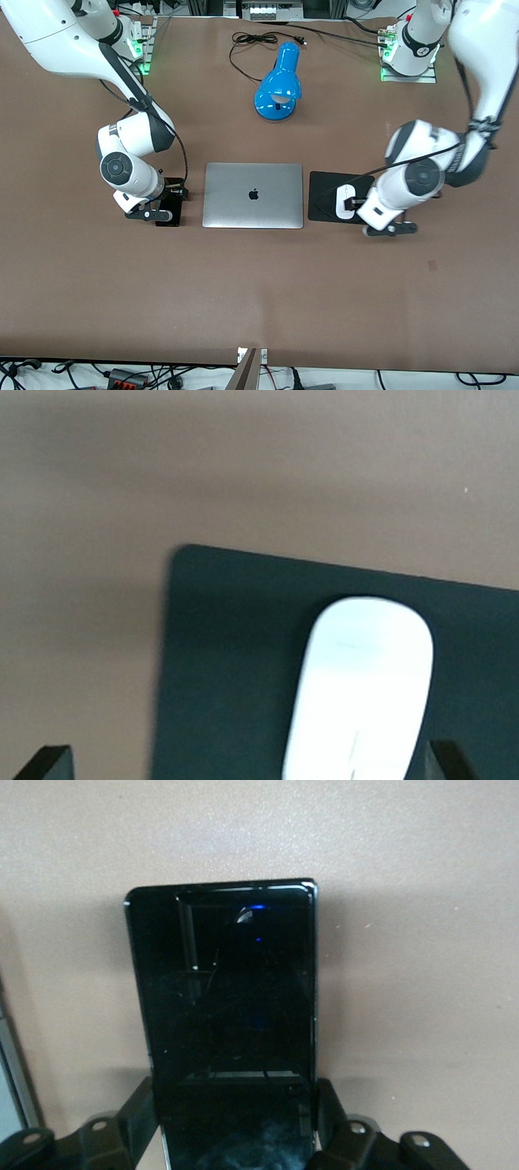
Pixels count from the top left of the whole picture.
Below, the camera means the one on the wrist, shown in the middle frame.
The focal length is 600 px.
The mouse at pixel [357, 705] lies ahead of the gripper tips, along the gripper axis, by 11 centimetres.
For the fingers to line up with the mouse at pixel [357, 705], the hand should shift 4 centimetres right.
